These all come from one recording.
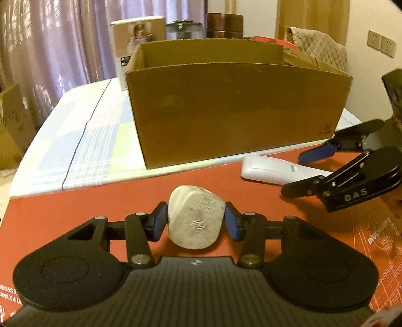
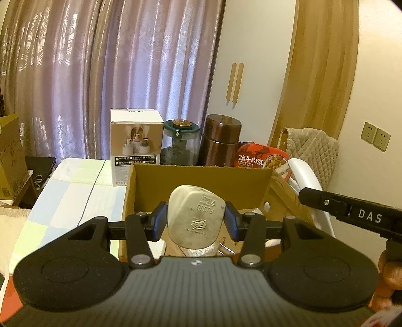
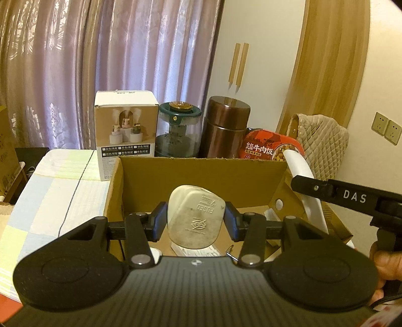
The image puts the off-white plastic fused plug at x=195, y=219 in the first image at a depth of 5 inches.
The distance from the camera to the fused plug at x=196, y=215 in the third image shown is 5 inches.
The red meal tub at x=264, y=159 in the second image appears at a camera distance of 23 inches.
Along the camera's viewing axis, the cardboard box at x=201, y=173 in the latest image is 13 inches out.
